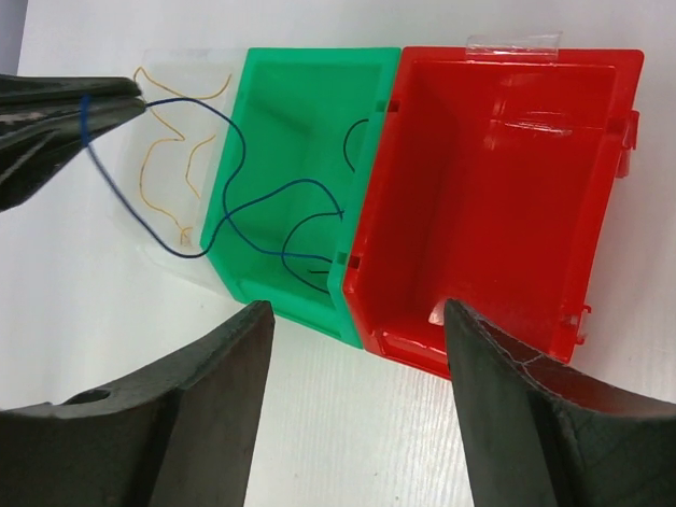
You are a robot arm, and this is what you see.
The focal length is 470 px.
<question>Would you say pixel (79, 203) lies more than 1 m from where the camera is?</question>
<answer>nope</answer>
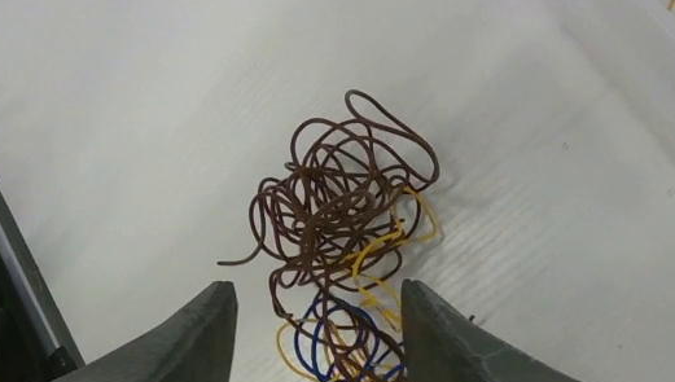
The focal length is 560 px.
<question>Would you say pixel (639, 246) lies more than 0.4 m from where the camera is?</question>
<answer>nope</answer>
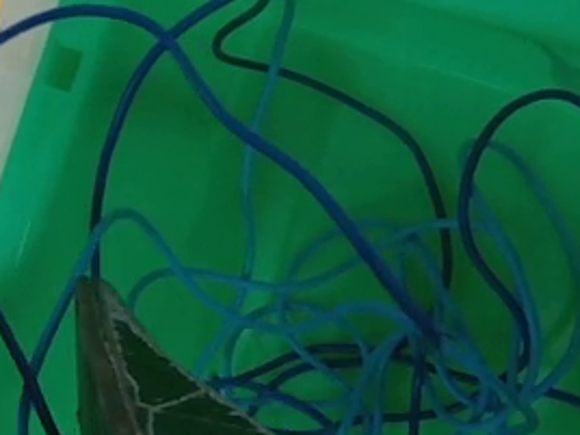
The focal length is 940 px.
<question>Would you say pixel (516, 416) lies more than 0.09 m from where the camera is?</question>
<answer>yep</answer>
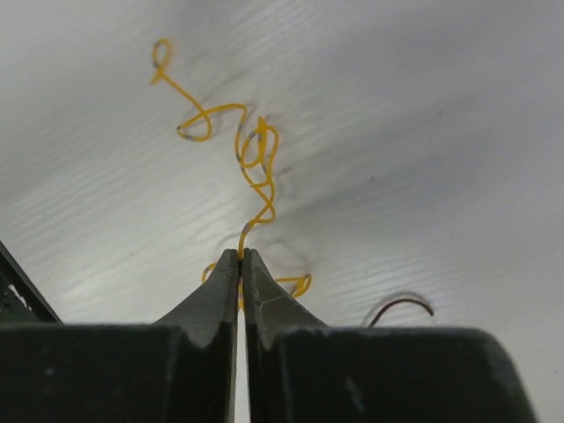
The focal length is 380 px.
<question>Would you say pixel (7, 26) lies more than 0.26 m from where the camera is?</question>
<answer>nope</answer>
